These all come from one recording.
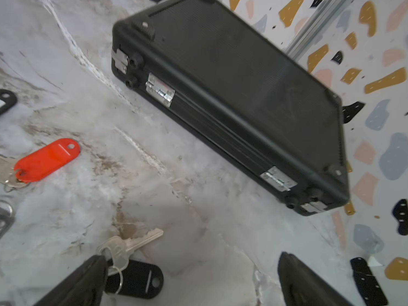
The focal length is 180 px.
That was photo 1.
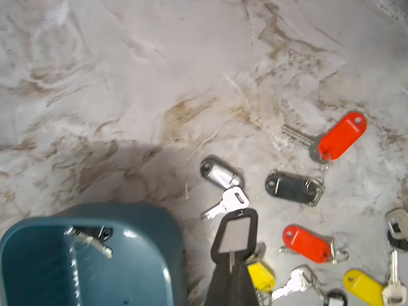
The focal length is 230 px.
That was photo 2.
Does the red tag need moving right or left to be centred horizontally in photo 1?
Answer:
right
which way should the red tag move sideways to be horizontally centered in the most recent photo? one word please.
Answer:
left
